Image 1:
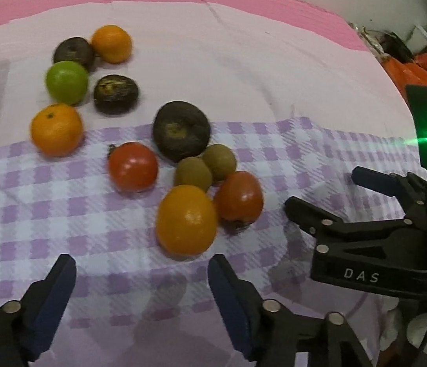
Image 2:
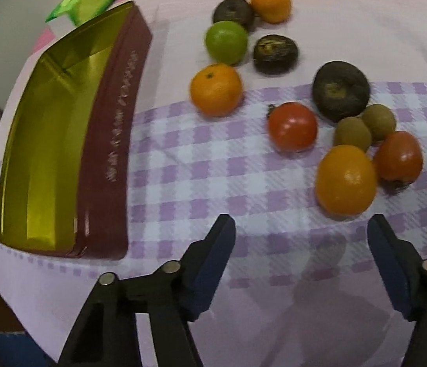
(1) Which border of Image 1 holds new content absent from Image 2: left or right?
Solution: right
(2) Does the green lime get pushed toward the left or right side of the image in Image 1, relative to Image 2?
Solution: left
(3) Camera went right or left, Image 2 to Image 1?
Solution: right
